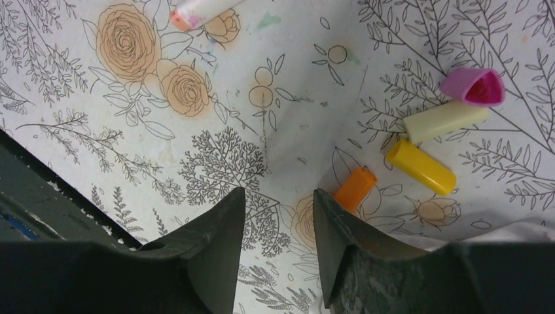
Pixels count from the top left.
Question: does the gripper need to shift left to line up with the orange cap at column 357, row 186
Return a boolean.
Answer: False

